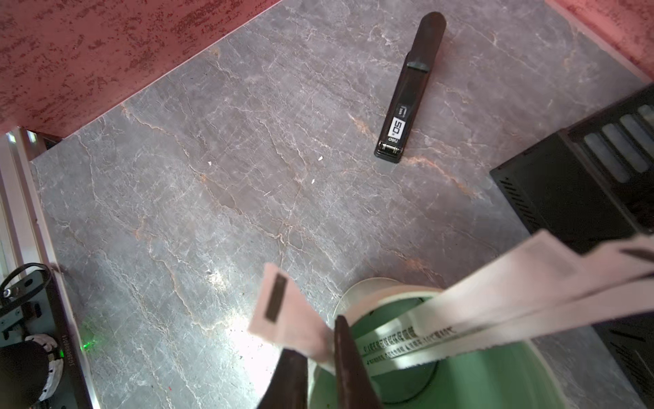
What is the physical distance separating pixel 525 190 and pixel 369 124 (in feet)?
0.572

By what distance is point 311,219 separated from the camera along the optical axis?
26.9 cm

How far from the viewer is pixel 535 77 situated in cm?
28.5

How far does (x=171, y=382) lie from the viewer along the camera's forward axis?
0.797 feet

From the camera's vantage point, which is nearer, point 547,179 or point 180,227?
point 547,179

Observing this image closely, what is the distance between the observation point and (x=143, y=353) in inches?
9.91

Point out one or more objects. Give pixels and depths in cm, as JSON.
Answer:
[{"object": "black stapler", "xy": [411, 89], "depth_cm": 24.5}]

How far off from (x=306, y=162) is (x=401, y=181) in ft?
0.380

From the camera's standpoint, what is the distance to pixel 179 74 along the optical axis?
1.089ft

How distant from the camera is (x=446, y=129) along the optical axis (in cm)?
28.0

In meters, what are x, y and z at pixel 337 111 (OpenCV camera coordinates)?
(0.019, -0.107, 0.297)

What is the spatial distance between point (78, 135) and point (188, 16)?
0.225 metres

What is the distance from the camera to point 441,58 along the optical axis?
0.302m

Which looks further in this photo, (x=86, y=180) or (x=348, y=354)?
(x=86, y=180)

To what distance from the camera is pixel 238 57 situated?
1.082 feet

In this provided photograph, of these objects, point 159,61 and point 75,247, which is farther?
point 159,61

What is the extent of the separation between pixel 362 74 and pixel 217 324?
33.4cm

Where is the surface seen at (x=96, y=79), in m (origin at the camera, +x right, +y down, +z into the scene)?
(-0.341, -0.169, 0.344)
